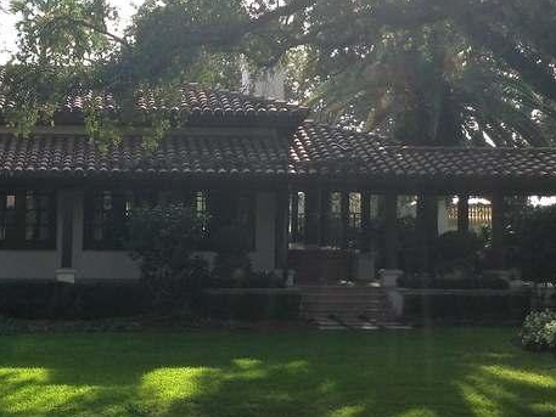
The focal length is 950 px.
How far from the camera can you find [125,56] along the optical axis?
1503cm

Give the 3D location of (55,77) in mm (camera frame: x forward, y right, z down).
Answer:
(14902, -3562, -2110)

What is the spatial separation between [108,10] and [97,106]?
1.62 m

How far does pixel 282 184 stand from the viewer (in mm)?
20955

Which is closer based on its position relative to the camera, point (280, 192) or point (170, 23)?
point (170, 23)

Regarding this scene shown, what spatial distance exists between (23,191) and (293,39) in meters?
8.22

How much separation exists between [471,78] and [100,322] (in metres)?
15.2

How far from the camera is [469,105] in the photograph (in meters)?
30.6

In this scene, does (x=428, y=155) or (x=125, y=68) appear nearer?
(x=125, y=68)

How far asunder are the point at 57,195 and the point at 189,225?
428cm

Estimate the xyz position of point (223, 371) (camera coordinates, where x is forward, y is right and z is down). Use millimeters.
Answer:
(13391, -778, 2286)

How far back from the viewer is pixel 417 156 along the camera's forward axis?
23.4 m

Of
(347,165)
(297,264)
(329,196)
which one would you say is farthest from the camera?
(329,196)

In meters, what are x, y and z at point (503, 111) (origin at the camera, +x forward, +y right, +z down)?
(29.92, 6.74, -2.96)

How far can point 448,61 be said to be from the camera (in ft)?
95.3

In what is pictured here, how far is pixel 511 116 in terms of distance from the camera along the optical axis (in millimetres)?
30212

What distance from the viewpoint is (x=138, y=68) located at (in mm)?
14975

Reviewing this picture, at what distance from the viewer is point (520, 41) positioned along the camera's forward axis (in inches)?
685

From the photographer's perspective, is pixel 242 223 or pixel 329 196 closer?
pixel 242 223

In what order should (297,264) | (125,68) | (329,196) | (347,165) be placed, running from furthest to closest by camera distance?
(329,196) > (297,264) > (347,165) > (125,68)

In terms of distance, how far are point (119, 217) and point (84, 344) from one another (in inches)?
251

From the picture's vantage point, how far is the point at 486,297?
21429 mm

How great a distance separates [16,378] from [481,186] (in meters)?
13.3
